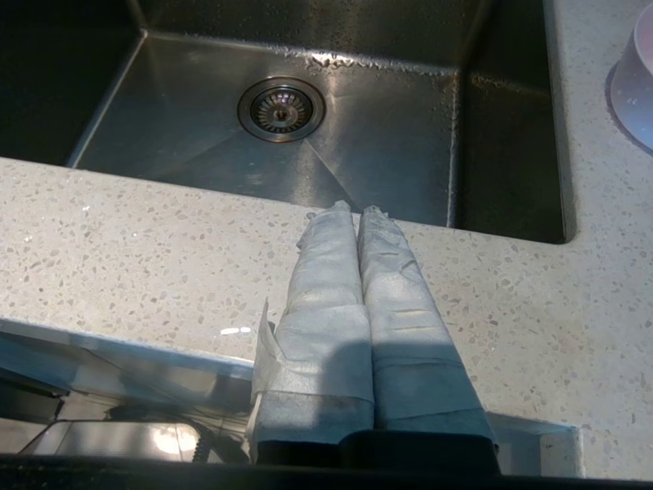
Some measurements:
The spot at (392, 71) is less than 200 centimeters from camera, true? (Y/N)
Y
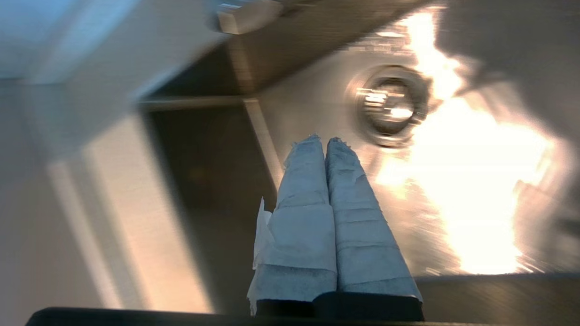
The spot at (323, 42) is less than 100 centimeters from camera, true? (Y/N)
Y
